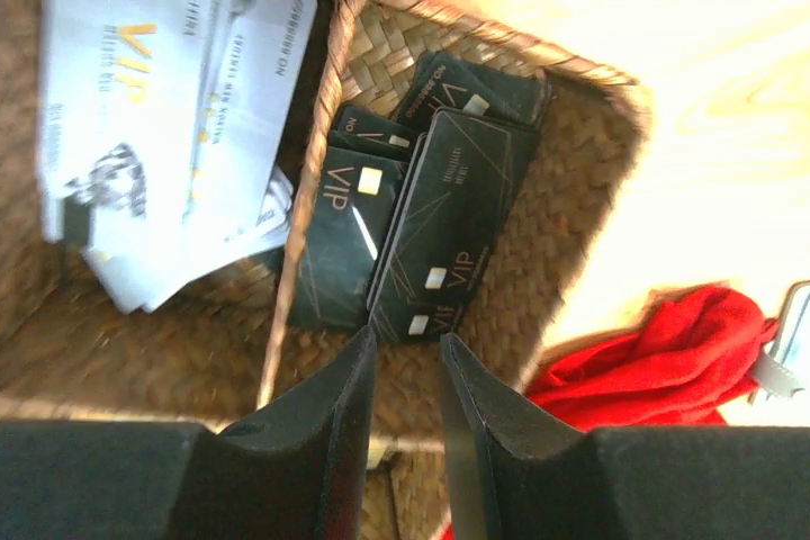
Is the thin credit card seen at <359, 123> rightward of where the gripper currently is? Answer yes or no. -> No
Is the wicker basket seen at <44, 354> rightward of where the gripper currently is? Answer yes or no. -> No
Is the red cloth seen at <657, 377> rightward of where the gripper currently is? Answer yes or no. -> Yes
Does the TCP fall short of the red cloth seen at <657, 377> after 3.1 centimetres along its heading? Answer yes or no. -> Yes
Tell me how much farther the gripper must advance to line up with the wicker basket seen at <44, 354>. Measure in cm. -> 0.7 centimetres
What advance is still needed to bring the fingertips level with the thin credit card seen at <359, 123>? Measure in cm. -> 9.6 centimetres
